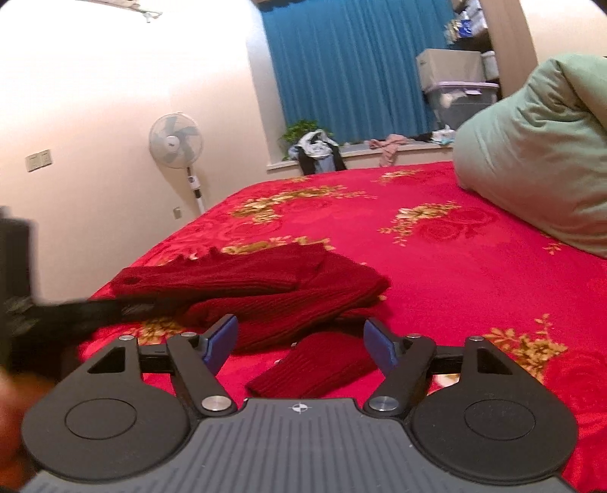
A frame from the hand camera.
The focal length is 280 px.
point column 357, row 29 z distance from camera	6.3 feet
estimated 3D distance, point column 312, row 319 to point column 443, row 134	6.2 feet
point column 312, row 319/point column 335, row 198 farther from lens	point column 335, row 198
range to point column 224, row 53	5.7 feet
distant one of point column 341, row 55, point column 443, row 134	point column 341, row 55
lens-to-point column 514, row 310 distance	1.1 feet
